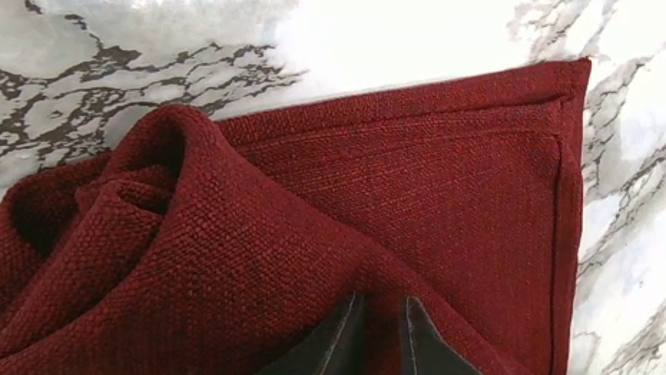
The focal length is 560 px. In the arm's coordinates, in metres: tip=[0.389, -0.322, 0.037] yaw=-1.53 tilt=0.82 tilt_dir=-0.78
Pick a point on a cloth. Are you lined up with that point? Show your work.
Cloth: pixel (152, 268)
Spot straight below the gripper: (374, 305)
Gap right in the image ≈ -0.054 m
Gap up in the image ≈ 0.026 m
Image right, in the arm's axes = (cos(yaw), sin(yaw)) = (cos(-1.53), sin(-1.53)) = (0.041, -0.999)
Image up, in the arm's axes = (-sin(yaw), cos(yaw)) = (0.999, 0.041)
Move = gap right × image right + gap up × image up = -0.054 × (0.041, -0.999) + 0.026 × (0.999, 0.041) = (0.024, 0.055) m
Target = tip + move = (0.389, -0.322) + (0.024, 0.055) = (0.413, -0.267) m
Length of the move = √(0.024² + 0.055²) = 0.060 m
Lined up (within 0.02 m)? 0.060 ≥ 0.02, so no
